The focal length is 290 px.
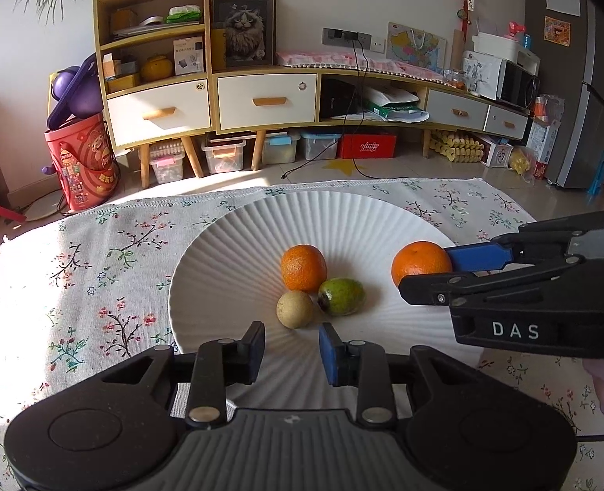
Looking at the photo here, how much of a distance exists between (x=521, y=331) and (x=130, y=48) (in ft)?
4.28

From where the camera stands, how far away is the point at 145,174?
1010mm

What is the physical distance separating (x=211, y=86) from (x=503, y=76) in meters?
1.47

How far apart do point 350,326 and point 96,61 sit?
3.773 ft

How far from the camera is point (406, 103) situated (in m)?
1.19

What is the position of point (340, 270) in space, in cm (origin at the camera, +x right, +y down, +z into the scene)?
(3.2, 2.0, 23.7)

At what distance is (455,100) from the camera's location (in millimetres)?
1186

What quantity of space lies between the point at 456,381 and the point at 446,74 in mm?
1726

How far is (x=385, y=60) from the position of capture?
1103mm

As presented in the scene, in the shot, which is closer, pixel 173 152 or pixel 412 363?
pixel 412 363

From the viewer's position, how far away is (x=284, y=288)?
22.0 cm

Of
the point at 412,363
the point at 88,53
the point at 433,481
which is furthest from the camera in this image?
the point at 88,53

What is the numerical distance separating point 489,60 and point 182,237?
1770 mm

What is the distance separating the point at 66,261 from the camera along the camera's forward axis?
225mm

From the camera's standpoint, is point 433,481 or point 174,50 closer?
point 433,481

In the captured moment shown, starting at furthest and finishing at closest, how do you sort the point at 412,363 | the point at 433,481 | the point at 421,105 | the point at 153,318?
the point at 421,105
the point at 153,318
the point at 412,363
the point at 433,481

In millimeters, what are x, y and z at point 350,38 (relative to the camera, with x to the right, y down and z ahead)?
(233, -976, 1111)

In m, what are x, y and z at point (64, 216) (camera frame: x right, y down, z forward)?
(-0.950, -0.133, 0.886)

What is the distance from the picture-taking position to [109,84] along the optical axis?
731 mm

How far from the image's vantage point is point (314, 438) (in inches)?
2.00

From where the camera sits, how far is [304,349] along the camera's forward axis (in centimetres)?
17.7

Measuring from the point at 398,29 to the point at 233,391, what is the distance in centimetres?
166.1

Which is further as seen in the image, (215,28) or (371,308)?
(215,28)
